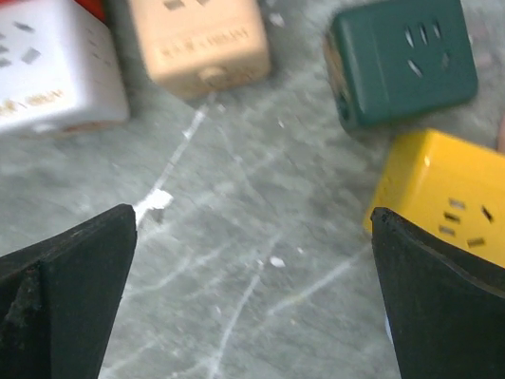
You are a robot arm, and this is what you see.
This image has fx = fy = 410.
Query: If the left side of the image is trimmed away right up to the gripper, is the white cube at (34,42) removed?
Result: yes
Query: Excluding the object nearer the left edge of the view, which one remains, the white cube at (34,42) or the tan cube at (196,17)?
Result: the tan cube
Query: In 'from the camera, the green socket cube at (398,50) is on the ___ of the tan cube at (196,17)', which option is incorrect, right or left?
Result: left
